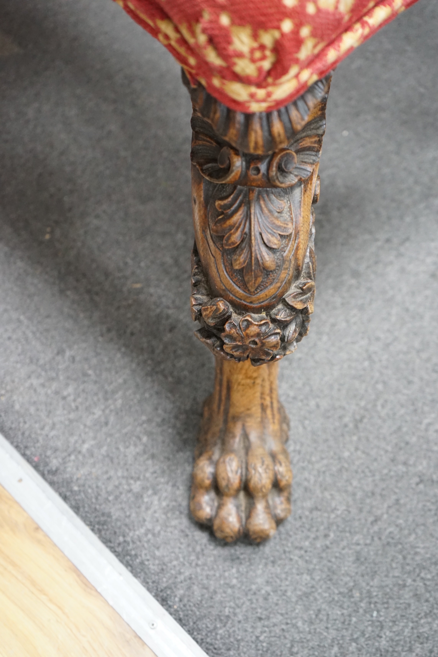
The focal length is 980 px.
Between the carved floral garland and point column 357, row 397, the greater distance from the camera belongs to point column 357, row 397.
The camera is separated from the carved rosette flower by 0.79 meters.
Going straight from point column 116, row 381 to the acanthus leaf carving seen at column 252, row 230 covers 0.37 meters.
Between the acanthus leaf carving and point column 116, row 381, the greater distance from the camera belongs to point column 116, row 381.
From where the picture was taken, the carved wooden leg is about 0.78 meters away.
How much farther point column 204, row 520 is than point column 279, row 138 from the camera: 0.23 meters.
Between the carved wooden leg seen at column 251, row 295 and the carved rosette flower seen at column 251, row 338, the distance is 0.03 meters.
